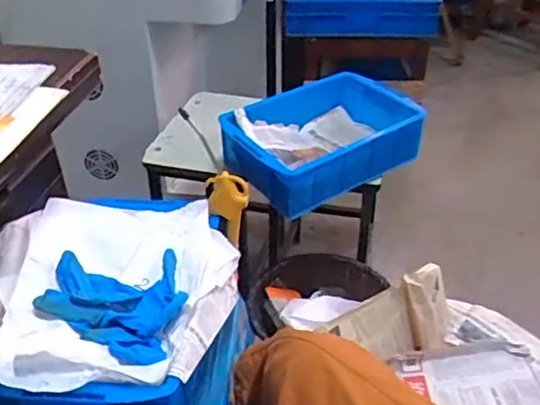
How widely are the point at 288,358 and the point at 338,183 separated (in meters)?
0.526

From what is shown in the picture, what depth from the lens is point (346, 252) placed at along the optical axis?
171.5 centimetres

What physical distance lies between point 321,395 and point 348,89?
2.570 ft

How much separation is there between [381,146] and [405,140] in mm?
56

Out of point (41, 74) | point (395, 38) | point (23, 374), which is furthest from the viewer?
point (395, 38)

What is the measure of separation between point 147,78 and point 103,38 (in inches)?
5.48

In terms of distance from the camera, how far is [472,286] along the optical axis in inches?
58.26

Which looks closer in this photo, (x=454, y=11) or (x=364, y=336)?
(x=364, y=336)

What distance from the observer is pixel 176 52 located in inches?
55.95

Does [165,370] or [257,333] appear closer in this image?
[165,370]

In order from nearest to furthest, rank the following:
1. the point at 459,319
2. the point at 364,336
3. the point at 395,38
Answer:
1. the point at 364,336
2. the point at 459,319
3. the point at 395,38

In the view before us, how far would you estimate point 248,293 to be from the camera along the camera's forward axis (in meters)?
1.168

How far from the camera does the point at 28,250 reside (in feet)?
2.398

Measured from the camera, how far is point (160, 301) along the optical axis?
2.281 feet

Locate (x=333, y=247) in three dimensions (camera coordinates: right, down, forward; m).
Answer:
(0.189, 0.135, 1.733)

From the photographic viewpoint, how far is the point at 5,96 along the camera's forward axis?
2.323 ft

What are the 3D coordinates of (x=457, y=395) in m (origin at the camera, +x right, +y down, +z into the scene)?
(0.338, 0.350, 1.047)

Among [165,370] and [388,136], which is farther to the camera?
[388,136]

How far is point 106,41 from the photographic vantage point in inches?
54.90

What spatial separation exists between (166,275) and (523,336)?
2.520 feet

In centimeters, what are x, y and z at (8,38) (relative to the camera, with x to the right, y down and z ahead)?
(-65.1, -40.9, 144.0)

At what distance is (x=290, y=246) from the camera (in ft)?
5.421

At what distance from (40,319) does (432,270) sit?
68.8 cm
